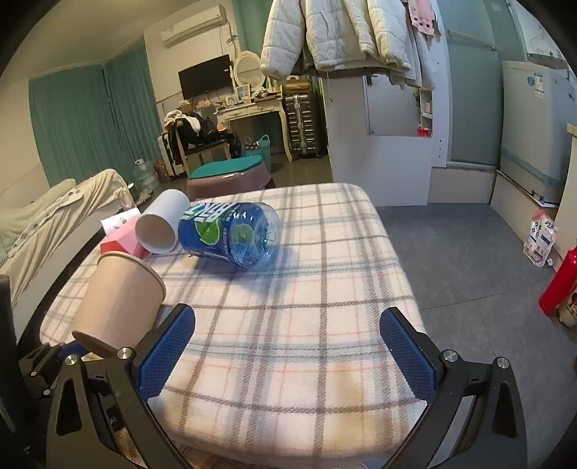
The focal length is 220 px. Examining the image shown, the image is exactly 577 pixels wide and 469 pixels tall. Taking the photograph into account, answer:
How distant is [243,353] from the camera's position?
163 millimetres

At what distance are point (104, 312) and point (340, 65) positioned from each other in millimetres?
1080

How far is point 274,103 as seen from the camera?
76.37 inches

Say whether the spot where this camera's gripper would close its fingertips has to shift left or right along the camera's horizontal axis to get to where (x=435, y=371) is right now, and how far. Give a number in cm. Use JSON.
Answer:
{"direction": "right", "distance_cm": 4.9}

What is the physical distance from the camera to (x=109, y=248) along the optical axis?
247 mm

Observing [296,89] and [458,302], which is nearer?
[458,302]

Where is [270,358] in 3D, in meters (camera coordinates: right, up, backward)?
(-0.014, -0.091, -0.157)

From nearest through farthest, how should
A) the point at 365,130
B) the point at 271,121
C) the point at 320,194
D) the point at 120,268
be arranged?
the point at 120,268 < the point at 320,194 < the point at 365,130 < the point at 271,121

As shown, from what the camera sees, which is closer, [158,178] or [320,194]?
[320,194]

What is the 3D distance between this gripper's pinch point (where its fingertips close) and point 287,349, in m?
0.058

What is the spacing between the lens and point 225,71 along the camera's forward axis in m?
2.015

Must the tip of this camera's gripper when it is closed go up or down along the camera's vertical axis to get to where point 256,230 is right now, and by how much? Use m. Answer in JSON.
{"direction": "up", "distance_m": 0.048}

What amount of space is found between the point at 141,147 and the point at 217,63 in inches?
72.08

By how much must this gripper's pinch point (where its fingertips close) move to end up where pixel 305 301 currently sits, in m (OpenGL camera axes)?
(0.014, -0.017, -0.069)

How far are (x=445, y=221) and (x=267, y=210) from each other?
1.279m

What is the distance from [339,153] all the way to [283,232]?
3.227 ft

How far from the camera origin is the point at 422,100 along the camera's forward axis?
942mm

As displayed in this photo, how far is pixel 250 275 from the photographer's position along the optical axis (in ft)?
0.784

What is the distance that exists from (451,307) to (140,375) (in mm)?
942

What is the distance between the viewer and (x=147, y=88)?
7.209 ft

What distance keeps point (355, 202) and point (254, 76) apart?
2.567 meters

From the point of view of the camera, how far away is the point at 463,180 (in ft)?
3.564

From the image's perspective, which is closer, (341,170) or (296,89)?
(341,170)

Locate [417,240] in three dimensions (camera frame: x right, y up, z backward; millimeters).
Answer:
(660, 11, -1002)

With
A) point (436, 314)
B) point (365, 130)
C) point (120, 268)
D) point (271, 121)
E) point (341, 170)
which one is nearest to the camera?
point (120, 268)

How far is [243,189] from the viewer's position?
2.472ft

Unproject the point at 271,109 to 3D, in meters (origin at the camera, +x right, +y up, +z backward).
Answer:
(-0.178, 1.344, -1.965)
